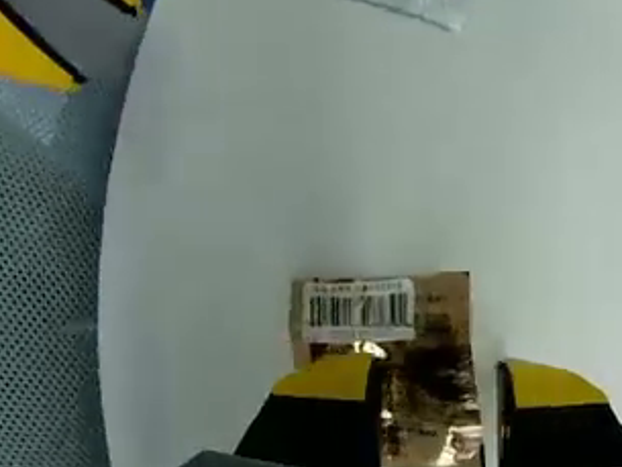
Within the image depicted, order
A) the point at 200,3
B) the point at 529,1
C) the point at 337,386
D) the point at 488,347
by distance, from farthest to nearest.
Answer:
the point at 200,3 > the point at 529,1 > the point at 488,347 > the point at 337,386

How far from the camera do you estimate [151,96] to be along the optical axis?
0.197 metres

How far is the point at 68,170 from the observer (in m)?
0.196

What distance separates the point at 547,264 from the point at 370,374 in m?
0.068

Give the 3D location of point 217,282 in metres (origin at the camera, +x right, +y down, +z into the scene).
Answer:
(-0.036, 0.019, 0.160)

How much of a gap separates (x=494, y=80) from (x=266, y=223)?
3.99 inches

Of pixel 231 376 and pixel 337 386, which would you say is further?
pixel 231 376

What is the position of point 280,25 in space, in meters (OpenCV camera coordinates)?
(-0.018, -0.094, 0.183)

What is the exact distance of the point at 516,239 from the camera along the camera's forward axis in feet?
0.422

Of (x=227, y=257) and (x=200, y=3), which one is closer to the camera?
(x=227, y=257)

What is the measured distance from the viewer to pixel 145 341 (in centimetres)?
16.4

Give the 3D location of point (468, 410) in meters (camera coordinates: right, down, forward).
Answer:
(0.043, 0.055, 0.116)

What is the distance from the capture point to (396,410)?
0.124 metres

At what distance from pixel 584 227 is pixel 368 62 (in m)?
0.105

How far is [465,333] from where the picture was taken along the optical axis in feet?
0.403

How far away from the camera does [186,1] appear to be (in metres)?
0.211

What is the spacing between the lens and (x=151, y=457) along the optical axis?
15.3cm

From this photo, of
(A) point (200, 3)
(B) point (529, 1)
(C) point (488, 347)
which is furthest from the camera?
(A) point (200, 3)

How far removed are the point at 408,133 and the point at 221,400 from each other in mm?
120

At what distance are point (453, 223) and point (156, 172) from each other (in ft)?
0.418

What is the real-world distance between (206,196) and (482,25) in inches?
5.21

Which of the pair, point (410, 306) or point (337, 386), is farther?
point (410, 306)

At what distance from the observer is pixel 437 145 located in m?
0.145
